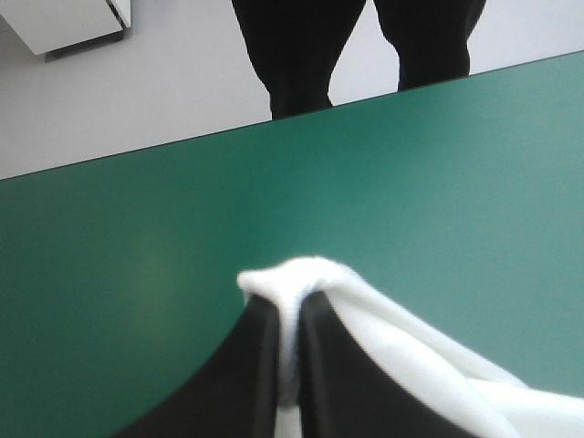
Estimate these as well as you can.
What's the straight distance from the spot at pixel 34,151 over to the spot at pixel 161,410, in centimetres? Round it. 187
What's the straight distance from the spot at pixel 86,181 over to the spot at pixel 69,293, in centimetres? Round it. 11
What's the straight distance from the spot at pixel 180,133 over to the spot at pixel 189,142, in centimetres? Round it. 121
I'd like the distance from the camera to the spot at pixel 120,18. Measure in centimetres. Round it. 188
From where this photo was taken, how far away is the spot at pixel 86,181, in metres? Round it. 0.42
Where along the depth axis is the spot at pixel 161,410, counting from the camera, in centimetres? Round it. 6
